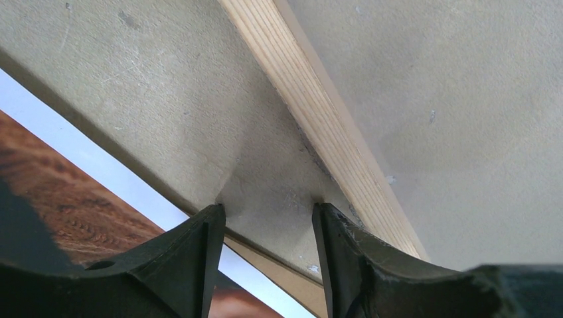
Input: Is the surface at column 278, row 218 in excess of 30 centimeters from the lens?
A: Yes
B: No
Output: B
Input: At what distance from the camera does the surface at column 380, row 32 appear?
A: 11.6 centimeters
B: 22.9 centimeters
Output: A
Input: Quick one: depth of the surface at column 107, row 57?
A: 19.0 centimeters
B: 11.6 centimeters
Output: B
